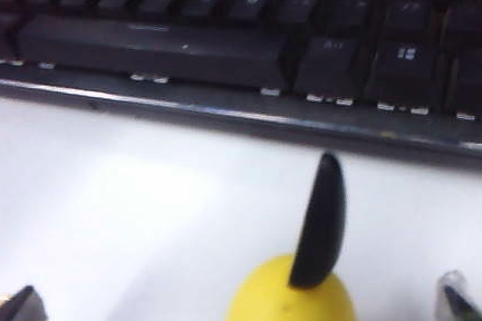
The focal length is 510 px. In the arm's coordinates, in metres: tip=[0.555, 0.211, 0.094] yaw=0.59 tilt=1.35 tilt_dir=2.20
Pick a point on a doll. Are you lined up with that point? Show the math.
Doll: pixel (290, 313)
Spot straight below the gripper: (247, 309)
Gap right in the image ≈ 0.008 m
Gap up in the image ≈ -0.002 m
Image right, in the arm's axes = (cos(yaw), sin(yaw)) = (cos(0.59), sin(0.59)) = (0.831, 0.556)
Image up, in the arm's axes = (-sin(yaw), cos(yaw)) = (-0.556, 0.831)
Move = gap right · image right + gap up · image up = 0.008 · (0.831, 0.556) + (-0.002) · (-0.556, 0.831) = (0.008, 0.003) m
Target = tip + move = (0.555, 0.211) + (0.008, 0.003) = (0.563, 0.214) m
Distance to move = √(0.008² + 0.003²) = 0.009 m
Lined up (within 0.02 m)? 0.009 < 0.02, so yes
